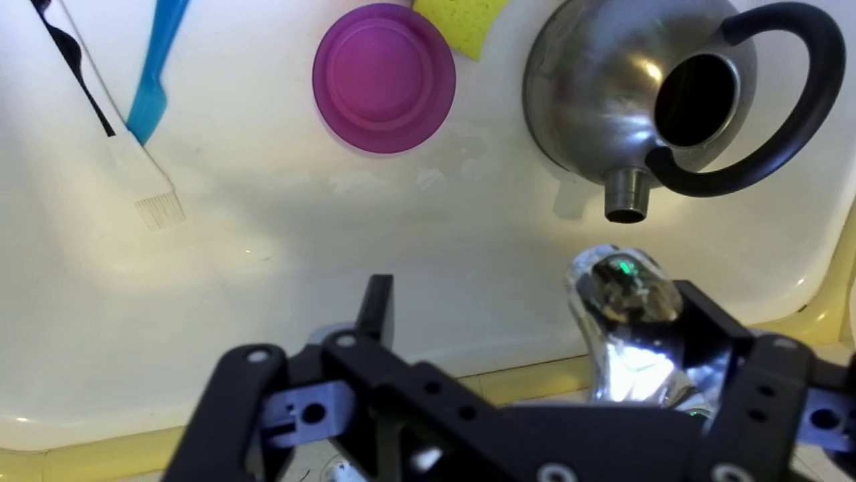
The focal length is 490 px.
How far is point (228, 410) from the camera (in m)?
0.091
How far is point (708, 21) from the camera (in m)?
0.380
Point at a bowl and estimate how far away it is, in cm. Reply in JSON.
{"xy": [378, 76], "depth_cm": 44.0}
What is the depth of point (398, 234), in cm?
51.3
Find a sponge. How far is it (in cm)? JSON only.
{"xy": [465, 23], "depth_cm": 42.4}
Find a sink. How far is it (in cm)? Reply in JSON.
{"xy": [280, 301], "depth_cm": 48.1}
